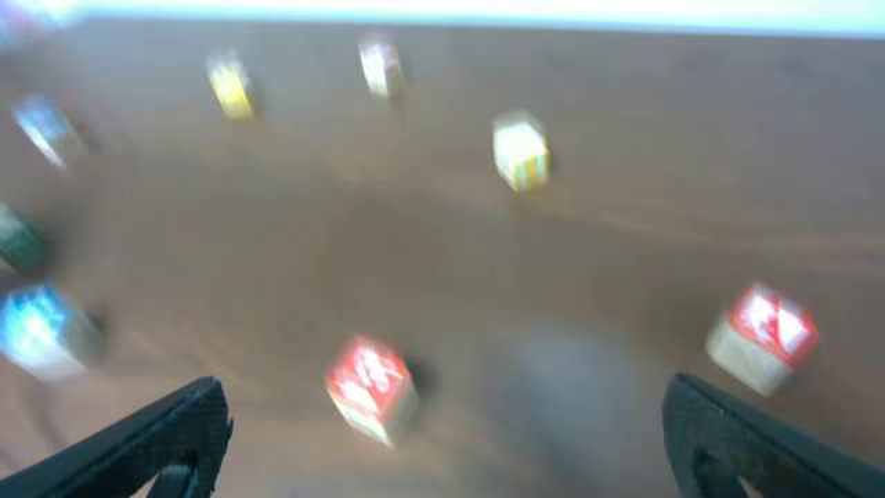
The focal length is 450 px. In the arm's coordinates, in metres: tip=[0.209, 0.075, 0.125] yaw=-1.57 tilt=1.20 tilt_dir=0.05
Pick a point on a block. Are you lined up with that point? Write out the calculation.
Block: pixel (369, 386)
Spot straight below the gripper: below the picture
Gap right in the picture ~ -0.047 m
Gap up in the picture ~ 0.061 m
Picture right, in the arm's axes = (cos(yaw), sin(yaw)) = (cos(-1.57), sin(-1.57)) = (0.001, -1.000)
Picture up, in the arm's axes = (-sin(yaw), cos(yaw)) = (1.000, 0.001)
Move = gap right * picture right + gap up * picture up = -0.047 * (0.001, -1.000) + 0.061 * (1.000, 0.001) = (0.061, 0.047) m
Target = tip + move = (0.209, 0.075) + (0.061, 0.047) = (0.270, 0.122) m
Distance to move = sqrt(0.061**2 + 0.047**2) = 0.077 m
Lined up (within 0.02 m)? 0.077 >= 0.02, so no
